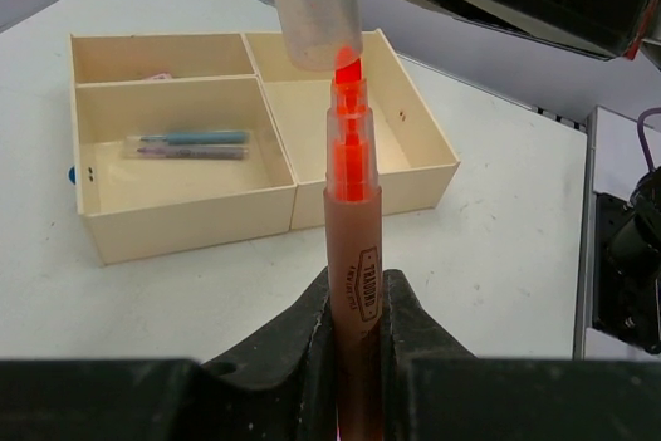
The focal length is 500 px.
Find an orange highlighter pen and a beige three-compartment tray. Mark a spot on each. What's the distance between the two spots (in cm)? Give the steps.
Orange highlighter pen: pixel (351, 182), depth ≈ 8.8 cm
Beige three-compartment tray: pixel (145, 207), depth ≈ 37.6 cm
Difference in the image plane ≈ 17.6 cm
Depth difference = 37.6 − 8.8 = 28.8 cm
Distance = √(difference in the image plane² + depth difference²) = √(17.6² + 28.8²) = 33.8 cm
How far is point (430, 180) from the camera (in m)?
0.499
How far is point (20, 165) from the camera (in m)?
0.453
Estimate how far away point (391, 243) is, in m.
0.503
